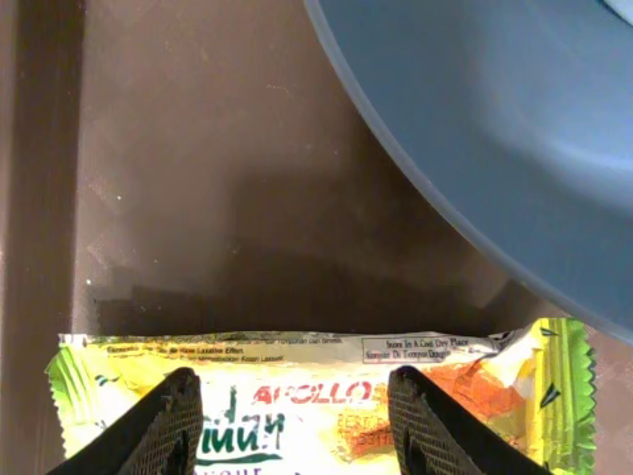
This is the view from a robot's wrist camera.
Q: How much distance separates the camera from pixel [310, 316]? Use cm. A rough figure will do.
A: approx. 12 centimeters
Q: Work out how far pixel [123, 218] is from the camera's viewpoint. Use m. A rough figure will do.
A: approx. 0.12 meters
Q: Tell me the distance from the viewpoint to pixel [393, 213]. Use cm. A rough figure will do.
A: approx. 12 centimeters
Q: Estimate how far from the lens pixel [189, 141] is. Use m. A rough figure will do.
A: approx. 0.12 meters
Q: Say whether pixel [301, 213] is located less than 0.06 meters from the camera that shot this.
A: no
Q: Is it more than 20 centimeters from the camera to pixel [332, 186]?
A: no
